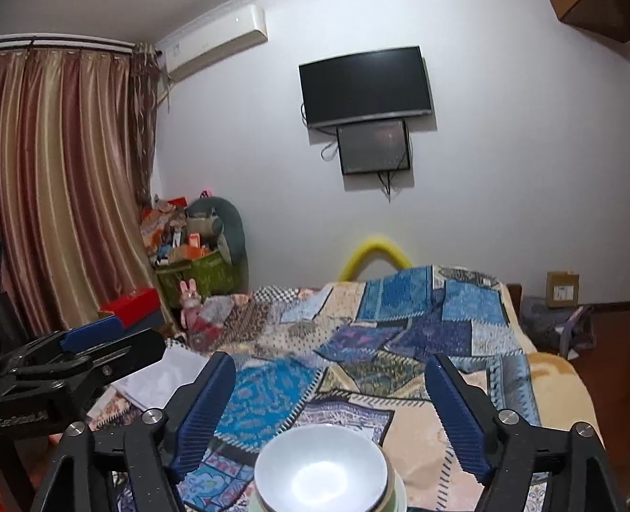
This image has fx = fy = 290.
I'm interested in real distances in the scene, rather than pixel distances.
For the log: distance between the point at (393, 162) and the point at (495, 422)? Close to 1.625 m.
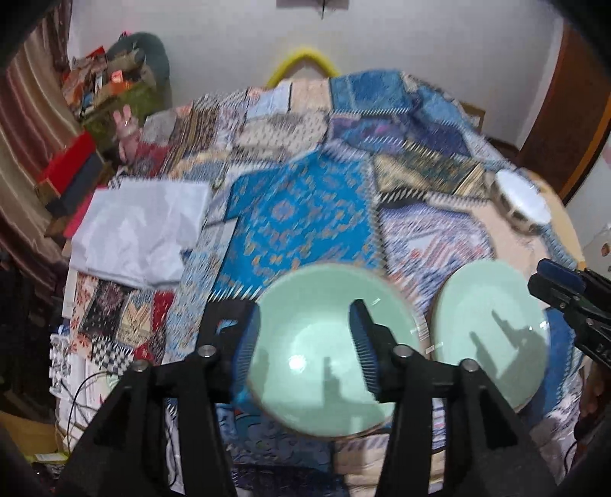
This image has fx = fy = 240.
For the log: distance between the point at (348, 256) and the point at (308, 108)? Close to 0.548 m.
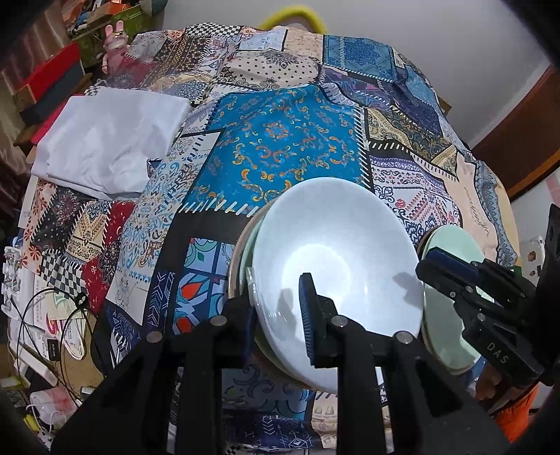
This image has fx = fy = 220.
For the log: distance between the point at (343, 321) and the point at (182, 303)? Close to 0.139 m.
